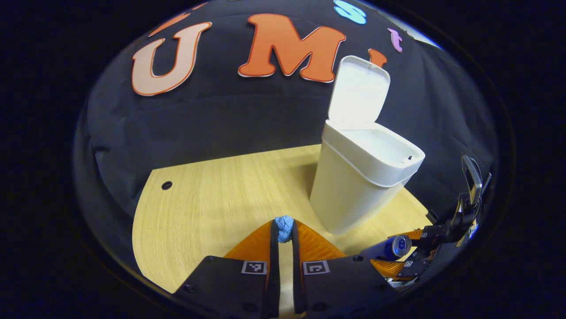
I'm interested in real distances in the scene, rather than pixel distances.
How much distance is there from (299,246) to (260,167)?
1.748 ft

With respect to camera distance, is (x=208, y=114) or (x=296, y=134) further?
(x=296, y=134)

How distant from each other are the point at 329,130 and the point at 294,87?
345mm

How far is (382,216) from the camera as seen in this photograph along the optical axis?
386 millimetres

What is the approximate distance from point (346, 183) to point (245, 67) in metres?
0.50

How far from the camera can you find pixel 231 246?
31.4 centimetres

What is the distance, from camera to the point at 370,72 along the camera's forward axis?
0.740 ft

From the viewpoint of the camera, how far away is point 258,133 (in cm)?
59.5

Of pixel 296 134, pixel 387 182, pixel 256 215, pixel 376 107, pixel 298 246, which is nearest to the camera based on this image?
pixel 298 246

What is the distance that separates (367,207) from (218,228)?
406mm

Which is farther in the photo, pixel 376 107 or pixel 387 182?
pixel 376 107

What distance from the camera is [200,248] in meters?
0.28

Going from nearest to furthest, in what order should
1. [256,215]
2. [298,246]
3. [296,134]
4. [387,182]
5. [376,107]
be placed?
1. [298,246]
2. [387,182]
3. [376,107]
4. [256,215]
5. [296,134]

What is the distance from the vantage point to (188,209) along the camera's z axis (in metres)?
0.39

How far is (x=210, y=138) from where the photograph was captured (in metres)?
0.53

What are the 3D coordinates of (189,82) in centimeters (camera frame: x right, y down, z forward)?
(-32.9, -31.8, 33.9)

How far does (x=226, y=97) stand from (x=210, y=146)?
249 mm

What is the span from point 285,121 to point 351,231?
0.54 metres

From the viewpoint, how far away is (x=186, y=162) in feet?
1.83

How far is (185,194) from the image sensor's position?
0.44m

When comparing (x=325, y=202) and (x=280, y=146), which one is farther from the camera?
(x=280, y=146)

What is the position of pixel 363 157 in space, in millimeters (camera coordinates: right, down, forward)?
(132, -9, 204)

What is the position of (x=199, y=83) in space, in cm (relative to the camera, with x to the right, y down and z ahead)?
(-29.3, -31.6, 35.8)
